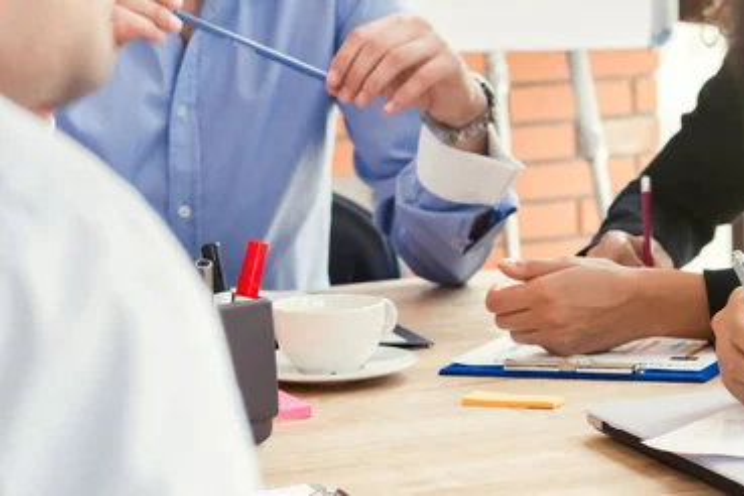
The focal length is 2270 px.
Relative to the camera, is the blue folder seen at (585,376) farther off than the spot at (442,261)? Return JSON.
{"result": false}
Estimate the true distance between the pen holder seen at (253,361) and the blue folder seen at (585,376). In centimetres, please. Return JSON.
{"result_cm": 30.7}
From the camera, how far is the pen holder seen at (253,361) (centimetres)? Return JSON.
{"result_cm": 152.9}
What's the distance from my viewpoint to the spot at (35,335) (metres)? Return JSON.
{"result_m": 0.843}
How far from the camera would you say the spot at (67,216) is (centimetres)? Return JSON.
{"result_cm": 85.4}
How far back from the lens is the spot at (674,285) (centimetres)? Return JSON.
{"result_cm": 182.6}
